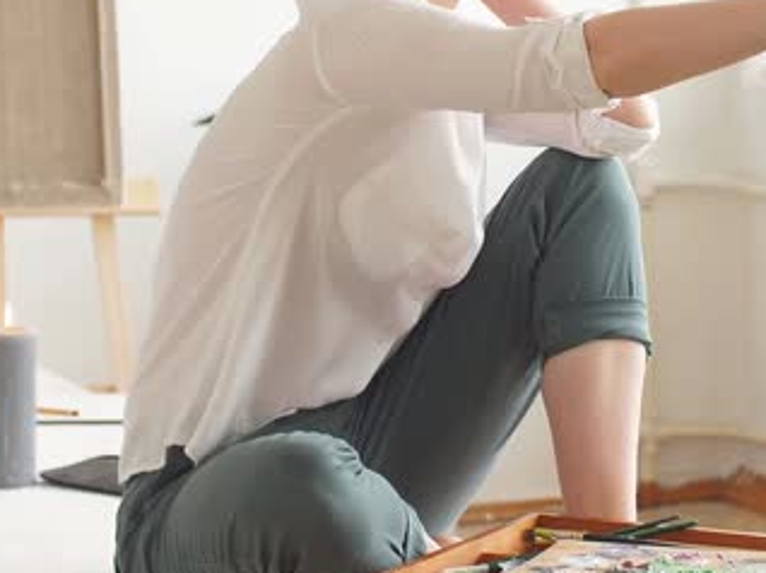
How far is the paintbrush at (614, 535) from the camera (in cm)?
287.2
